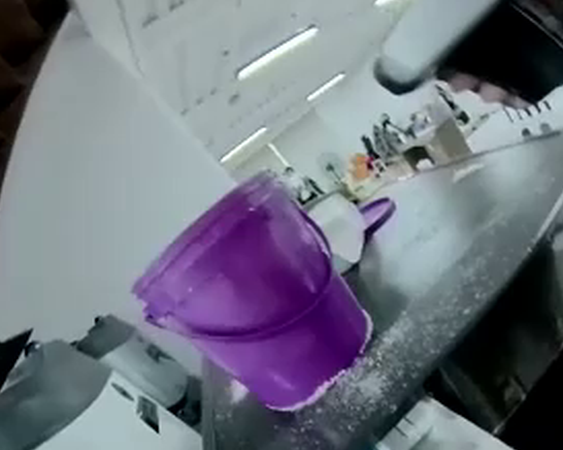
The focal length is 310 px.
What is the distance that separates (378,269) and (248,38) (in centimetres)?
357.2

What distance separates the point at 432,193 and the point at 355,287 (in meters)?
0.225

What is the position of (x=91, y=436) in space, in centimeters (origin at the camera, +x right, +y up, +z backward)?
(-25.8, -26.2, -30.8)

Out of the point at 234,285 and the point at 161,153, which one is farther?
the point at 161,153

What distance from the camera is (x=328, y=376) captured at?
8.87 inches

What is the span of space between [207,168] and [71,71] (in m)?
0.883

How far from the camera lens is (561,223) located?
0.719 feet

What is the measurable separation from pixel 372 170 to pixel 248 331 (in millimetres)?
6153

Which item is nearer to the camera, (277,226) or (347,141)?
(277,226)

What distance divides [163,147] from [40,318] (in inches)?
40.37

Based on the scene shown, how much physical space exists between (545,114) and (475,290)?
2724mm

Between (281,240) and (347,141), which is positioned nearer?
(281,240)

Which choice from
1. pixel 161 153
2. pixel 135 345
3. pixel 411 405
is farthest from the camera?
pixel 161 153

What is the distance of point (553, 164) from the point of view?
289 millimetres

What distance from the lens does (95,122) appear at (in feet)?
4.721

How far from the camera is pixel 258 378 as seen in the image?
231 millimetres

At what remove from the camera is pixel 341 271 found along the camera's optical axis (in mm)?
429

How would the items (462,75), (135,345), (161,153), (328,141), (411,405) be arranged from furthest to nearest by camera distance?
1. (328,141)
2. (161,153)
3. (135,345)
4. (411,405)
5. (462,75)

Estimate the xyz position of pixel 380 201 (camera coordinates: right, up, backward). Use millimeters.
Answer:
(199, 53, -629)

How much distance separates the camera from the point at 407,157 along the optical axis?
436.0 cm

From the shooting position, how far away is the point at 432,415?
0.178 meters

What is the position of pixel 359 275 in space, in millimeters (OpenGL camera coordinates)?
(102, -63, -395)

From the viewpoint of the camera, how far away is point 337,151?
5932 mm
